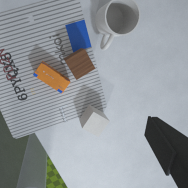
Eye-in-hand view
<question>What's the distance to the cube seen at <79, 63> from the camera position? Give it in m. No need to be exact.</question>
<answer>About 0.38 meters.</answer>
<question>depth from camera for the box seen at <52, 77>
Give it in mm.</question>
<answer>The camera is 397 millimeters from the box seen at <52, 77>.</answer>
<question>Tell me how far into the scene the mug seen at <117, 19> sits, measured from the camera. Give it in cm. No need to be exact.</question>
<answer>It's about 42 centimeters away.</answer>
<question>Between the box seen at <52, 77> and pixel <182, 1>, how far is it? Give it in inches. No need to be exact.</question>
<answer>My estimate is 15 inches.</answer>
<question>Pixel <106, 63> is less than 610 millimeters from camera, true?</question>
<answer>yep</answer>
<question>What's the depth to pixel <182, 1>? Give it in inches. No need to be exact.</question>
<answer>The depth is 18 inches.</answer>
